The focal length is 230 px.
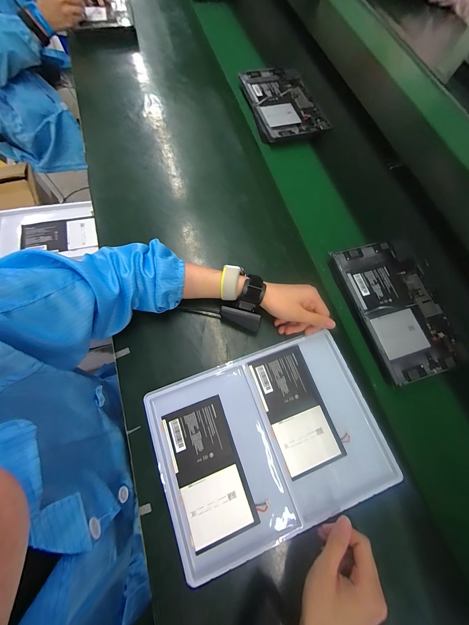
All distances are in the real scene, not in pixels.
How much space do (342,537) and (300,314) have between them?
11.18 inches

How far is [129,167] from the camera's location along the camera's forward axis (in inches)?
20.21

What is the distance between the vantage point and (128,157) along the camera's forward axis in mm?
527

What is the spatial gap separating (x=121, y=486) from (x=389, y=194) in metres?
0.803

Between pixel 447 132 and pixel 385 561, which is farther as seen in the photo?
pixel 447 132

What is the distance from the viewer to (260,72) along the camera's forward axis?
0.619 meters

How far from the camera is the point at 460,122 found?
0.757 meters

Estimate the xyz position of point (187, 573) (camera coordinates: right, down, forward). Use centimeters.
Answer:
(-5.9, 33.1, 29.4)

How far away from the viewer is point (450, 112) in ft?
2.543

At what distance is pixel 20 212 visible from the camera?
56.1 centimetres

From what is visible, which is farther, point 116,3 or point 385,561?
point 116,3

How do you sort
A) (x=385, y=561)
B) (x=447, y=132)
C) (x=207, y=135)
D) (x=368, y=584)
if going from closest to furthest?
(x=368, y=584), (x=385, y=561), (x=207, y=135), (x=447, y=132)

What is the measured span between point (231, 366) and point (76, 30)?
1.016 metres

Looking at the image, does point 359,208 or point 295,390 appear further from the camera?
point 359,208

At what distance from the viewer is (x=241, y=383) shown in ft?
1.215

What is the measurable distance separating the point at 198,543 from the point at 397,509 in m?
0.297

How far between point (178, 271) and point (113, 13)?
0.906 metres

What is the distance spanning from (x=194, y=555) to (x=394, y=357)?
404 mm

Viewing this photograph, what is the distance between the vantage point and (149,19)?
28.20 inches

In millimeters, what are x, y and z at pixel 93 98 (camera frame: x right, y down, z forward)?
(-364, -554, 603)

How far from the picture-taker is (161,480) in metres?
0.327

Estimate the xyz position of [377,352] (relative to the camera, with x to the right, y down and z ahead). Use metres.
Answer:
(0.242, 0.068, 0.394)

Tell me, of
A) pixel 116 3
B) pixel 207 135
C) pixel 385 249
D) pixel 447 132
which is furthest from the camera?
pixel 447 132
